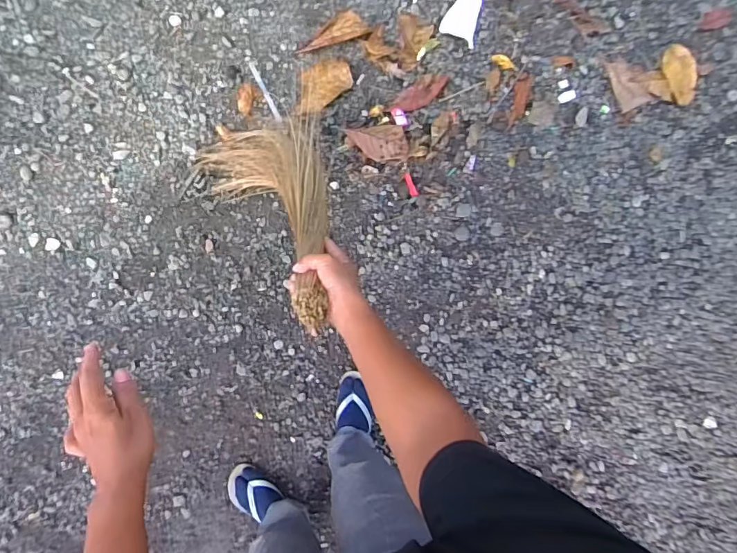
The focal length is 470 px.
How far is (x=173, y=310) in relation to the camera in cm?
120.9

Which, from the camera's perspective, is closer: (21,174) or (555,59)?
(21,174)

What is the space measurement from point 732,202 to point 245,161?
142.6cm

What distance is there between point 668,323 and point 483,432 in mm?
631

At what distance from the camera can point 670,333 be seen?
1.354 meters

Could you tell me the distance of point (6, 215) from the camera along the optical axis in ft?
3.906

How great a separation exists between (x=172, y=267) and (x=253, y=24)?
0.674 metres

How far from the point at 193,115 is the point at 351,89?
0.421m

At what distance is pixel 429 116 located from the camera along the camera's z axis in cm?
127.5

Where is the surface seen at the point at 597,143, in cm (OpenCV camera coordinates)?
(65.7, -38.3, 135.0)

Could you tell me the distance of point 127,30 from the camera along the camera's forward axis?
3.989 ft

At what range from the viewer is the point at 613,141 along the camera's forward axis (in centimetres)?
136.0

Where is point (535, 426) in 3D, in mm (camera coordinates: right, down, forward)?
(460, 413, 1294)

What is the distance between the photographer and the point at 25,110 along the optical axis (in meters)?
1.191

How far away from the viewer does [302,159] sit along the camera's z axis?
85.1 cm

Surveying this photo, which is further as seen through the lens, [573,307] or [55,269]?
[573,307]

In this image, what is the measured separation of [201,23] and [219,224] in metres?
0.533

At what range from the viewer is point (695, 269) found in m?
1.374

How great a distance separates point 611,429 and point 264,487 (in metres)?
0.958

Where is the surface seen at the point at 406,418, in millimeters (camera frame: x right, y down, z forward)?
(35, 129, 425)
